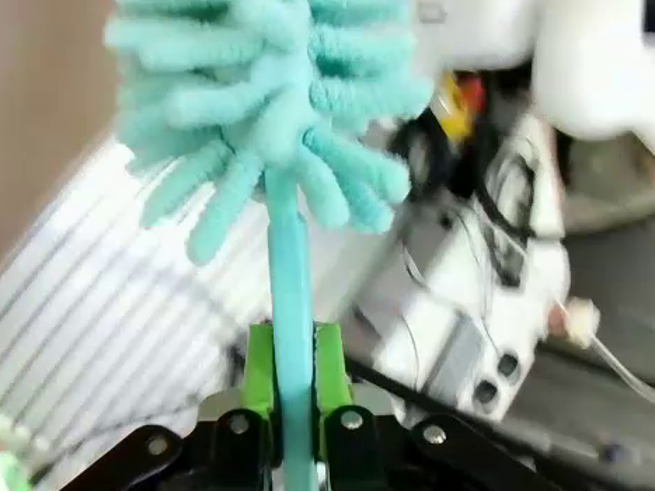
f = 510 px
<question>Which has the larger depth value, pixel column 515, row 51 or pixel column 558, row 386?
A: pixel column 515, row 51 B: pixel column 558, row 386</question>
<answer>B: pixel column 558, row 386</answer>
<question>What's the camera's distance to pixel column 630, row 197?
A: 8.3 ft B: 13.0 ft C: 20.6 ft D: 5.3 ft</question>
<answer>D: 5.3 ft</answer>
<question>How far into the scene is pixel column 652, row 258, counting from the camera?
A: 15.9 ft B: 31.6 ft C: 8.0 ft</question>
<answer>C: 8.0 ft</answer>
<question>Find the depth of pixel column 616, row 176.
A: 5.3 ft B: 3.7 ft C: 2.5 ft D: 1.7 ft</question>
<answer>A: 5.3 ft</answer>
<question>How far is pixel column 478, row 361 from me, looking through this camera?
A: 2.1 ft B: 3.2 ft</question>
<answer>B: 3.2 ft</answer>
